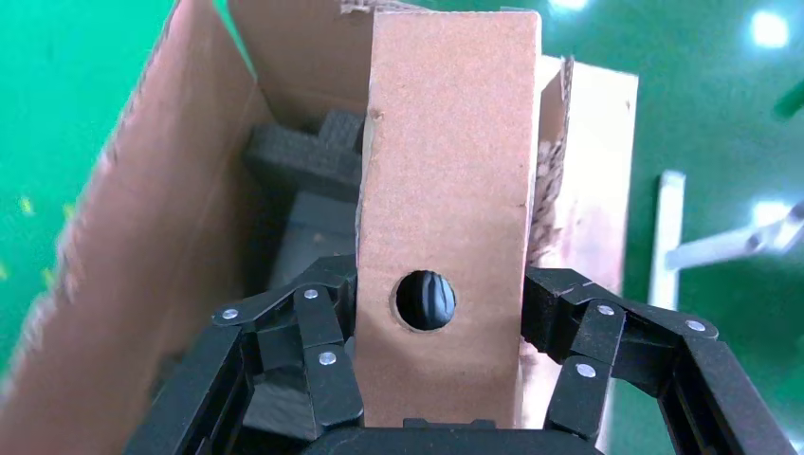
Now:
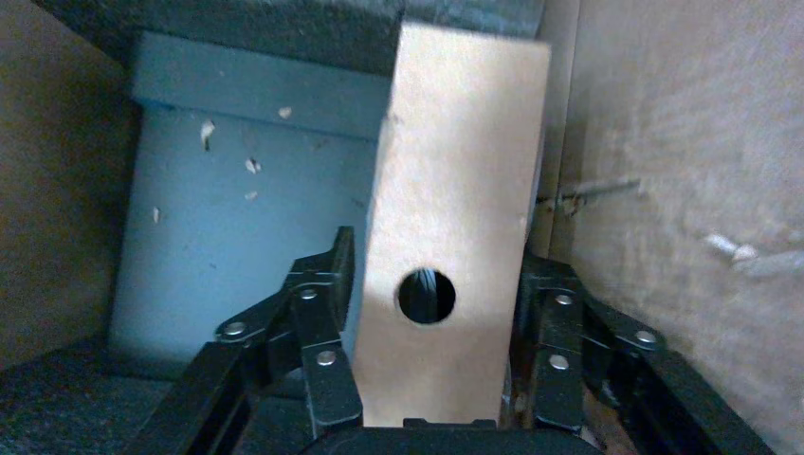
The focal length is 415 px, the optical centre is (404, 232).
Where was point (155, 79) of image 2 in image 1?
[301, 211]
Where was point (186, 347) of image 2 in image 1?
hidden
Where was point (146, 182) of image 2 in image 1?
[285, 258]
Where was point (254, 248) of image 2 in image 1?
hidden
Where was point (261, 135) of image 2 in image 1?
[344, 239]
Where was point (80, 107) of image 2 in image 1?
[257, 220]
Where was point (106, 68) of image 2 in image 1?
[269, 201]
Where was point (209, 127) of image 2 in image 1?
[320, 234]
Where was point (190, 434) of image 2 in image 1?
on the gripper
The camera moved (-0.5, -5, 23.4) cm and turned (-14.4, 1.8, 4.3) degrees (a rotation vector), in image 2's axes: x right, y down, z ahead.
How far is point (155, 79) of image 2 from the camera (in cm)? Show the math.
In image 1: (301, 211)
Lens distortion: small
Without the rotation = (301, 211) rotated by (14.4, -1.8, -4.3) degrees = (277, 111)
Parallax in x = 277 - 155 = 122 px
Pixels from centre = 277 - 404 = -127 px
Depth = (focal length * move right - pixels from centre * move ahead) / parallax = (415 * (-0.5) - (-127) * 23.4) / 122 = (-207.5 - (-2971.8)) / 122 = 2764.3 / 122 = 22.7 cm
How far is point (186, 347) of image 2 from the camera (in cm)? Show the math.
In image 1: hidden, so can't triangulate
Depth ~ 25.2 cm
